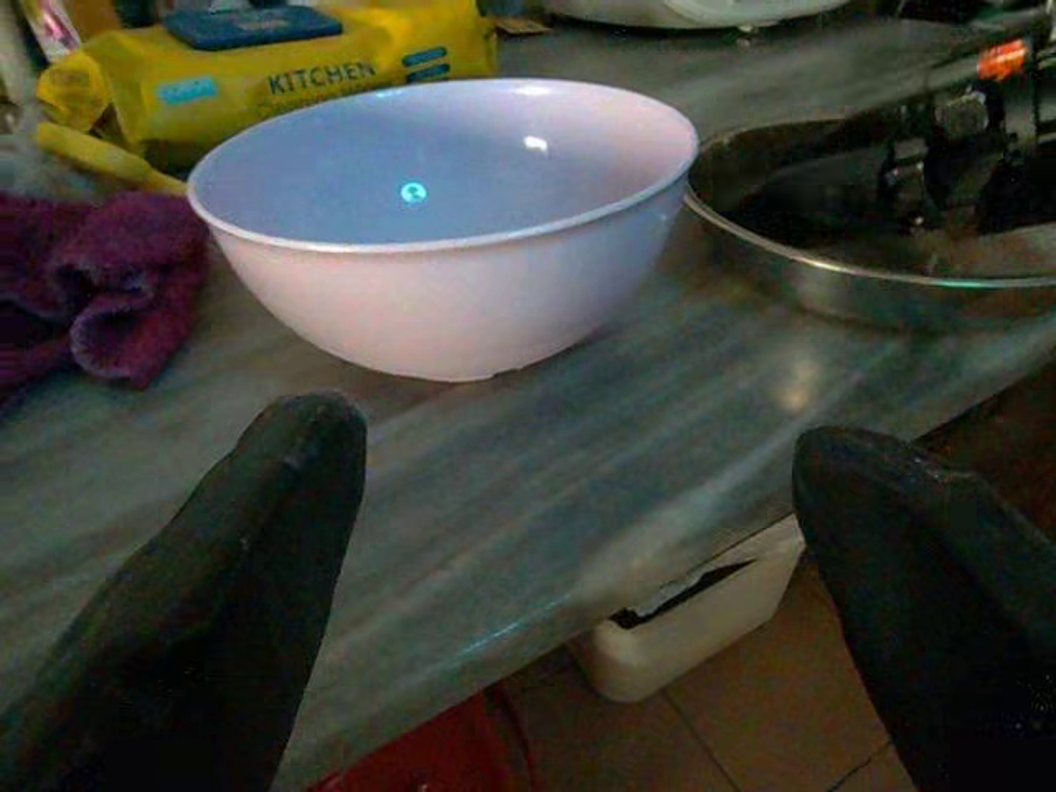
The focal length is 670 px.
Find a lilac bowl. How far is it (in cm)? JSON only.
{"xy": [438, 215], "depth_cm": 24.5}
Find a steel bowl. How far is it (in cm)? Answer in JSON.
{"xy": [857, 291], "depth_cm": 21.0}
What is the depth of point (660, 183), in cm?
15.8
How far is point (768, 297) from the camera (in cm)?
23.7
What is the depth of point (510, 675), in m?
0.15
